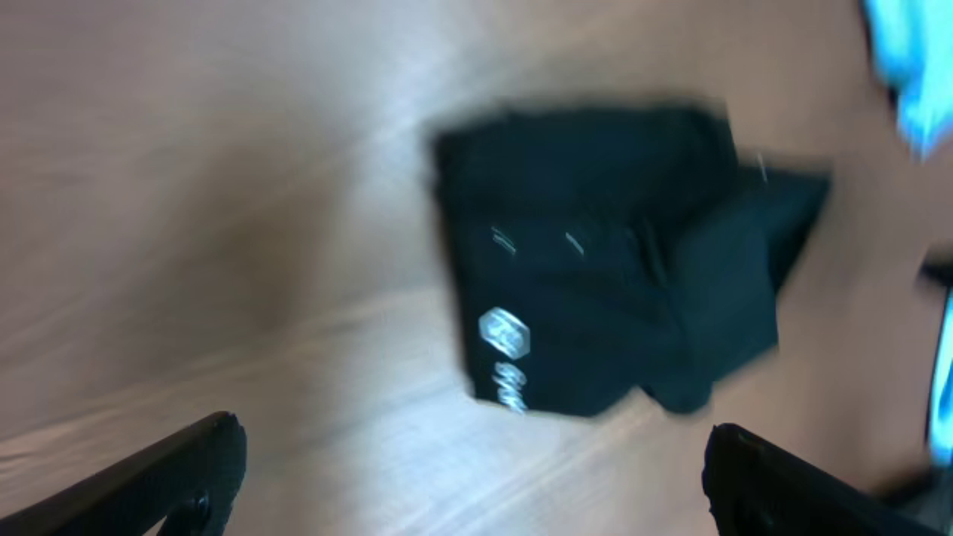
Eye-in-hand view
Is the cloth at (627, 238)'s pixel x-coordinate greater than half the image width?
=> yes
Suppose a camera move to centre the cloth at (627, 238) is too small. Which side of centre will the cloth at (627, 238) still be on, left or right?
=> right
